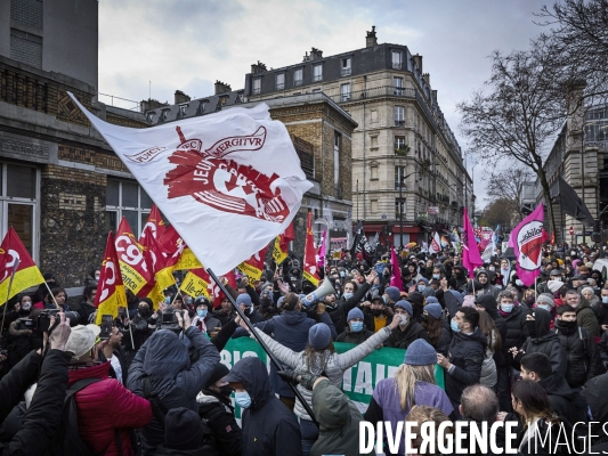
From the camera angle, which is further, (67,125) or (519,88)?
(519,88)

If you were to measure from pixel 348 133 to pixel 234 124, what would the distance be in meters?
27.0

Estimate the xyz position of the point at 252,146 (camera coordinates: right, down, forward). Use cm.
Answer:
(-53, -84, 460)

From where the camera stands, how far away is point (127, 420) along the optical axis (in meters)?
2.80

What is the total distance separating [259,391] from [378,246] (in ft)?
53.3

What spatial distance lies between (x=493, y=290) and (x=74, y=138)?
9.45 m

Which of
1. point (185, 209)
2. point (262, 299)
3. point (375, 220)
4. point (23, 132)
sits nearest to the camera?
point (185, 209)

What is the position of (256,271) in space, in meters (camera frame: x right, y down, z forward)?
(-0.77, 0.71, 7.22)

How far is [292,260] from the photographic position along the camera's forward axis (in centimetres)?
1751

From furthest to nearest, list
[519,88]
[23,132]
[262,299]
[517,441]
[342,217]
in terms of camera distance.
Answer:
[342,217]
[519,88]
[23,132]
[262,299]
[517,441]

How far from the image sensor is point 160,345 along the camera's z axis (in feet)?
10.4

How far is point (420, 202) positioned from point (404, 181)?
4.91 meters

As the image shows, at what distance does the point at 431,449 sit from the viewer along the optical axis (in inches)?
88.8

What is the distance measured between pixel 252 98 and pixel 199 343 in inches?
2237

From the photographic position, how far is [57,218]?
9.65 m

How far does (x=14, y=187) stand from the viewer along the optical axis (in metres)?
9.00

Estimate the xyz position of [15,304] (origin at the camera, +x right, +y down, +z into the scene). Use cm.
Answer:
(-453, 121, 711)

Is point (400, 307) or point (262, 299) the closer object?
point (400, 307)

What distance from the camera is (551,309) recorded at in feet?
20.0

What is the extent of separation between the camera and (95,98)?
36.1 ft

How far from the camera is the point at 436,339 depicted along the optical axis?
530 cm

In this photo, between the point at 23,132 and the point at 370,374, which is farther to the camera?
the point at 23,132

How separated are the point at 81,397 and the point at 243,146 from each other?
8.90ft
